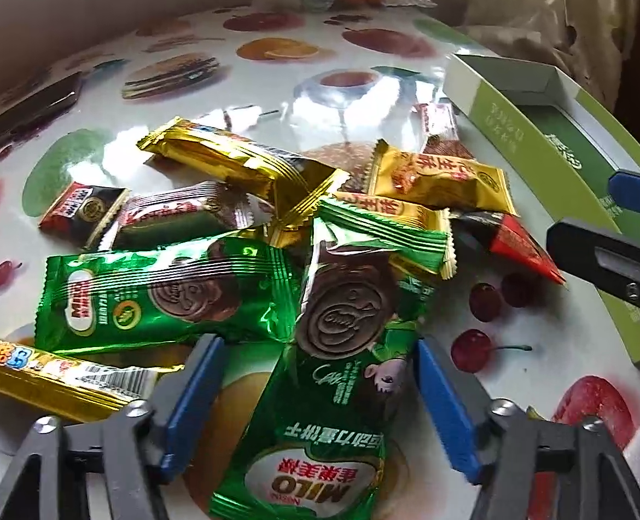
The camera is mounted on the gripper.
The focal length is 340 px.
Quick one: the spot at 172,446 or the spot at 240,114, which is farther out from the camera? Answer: The spot at 240,114.
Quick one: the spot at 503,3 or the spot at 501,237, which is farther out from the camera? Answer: The spot at 503,3.
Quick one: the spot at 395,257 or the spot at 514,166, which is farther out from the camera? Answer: The spot at 514,166.
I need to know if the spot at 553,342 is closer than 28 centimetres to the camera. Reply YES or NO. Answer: YES.
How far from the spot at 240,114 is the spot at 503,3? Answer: Approximately 67.8 centimetres.
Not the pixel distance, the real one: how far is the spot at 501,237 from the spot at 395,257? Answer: Approximately 5.6 centimetres.
